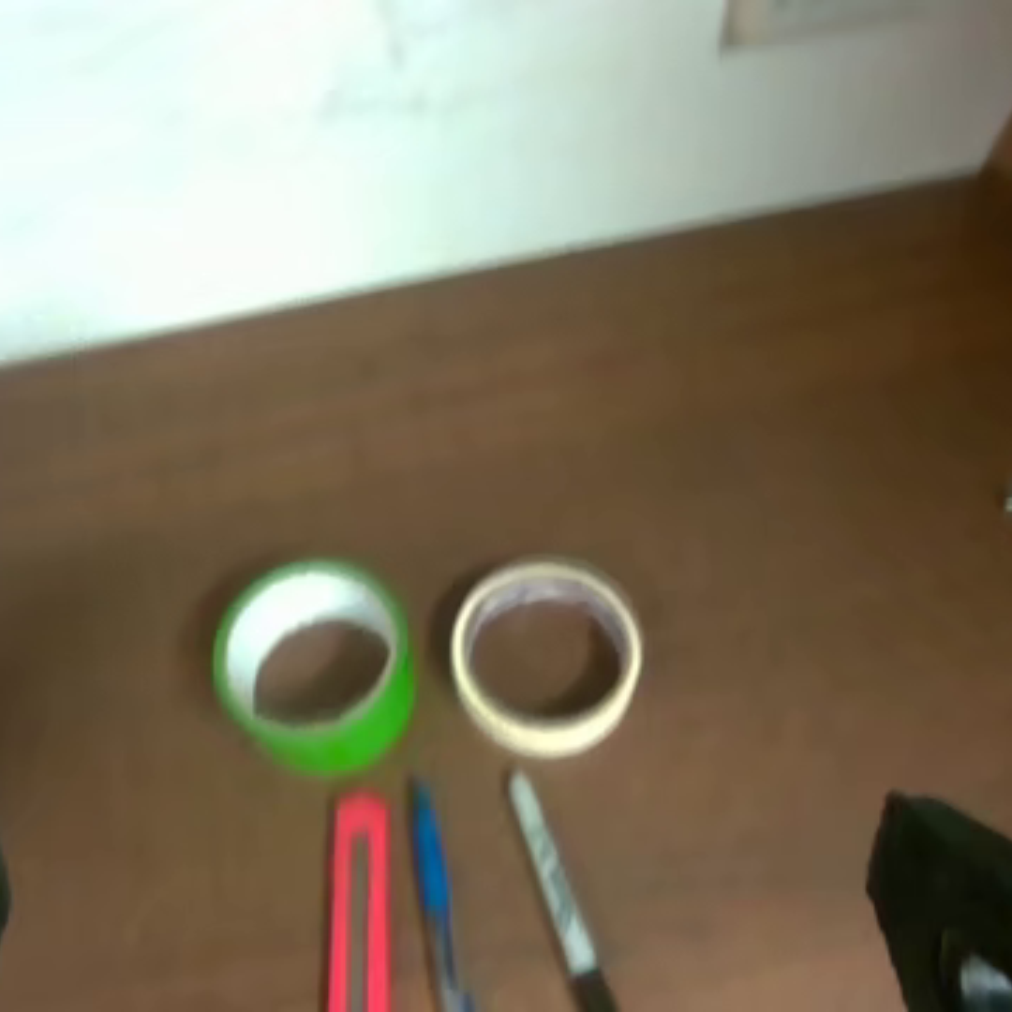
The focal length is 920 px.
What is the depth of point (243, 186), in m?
0.525
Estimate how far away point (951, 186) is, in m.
0.631
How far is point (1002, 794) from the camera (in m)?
0.412
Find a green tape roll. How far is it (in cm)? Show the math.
Position in the image: (319, 591)
Endpoints: (246, 591), (395, 740)
Apparent span = √((395 - 246)² + (740 - 591)²) = 211 px
Real span ≈ 9.9 cm
Distance = focal length × real span / apparent span = 920 × 9.9 / 211 = 43.2 cm
